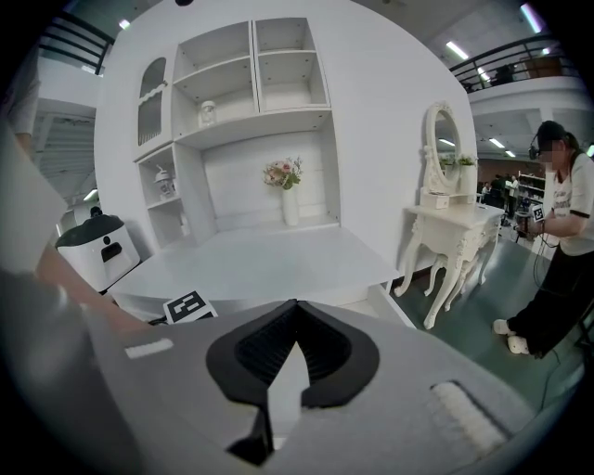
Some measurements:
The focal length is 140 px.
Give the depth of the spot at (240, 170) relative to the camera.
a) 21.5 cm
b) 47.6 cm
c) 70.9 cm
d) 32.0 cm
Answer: c) 70.9 cm
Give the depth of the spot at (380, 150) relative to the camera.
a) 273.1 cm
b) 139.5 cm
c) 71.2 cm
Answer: c) 71.2 cm
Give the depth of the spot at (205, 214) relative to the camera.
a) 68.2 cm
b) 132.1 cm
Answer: a) 68.2 cm
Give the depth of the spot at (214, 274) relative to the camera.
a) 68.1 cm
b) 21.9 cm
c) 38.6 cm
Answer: c) 38.6 cm
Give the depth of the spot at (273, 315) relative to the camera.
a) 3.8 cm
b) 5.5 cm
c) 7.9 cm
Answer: c) 7.9 cm
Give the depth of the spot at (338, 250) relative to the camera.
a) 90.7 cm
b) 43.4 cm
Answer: b) 43.4 cm
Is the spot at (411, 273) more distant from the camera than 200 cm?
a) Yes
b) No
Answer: b) No
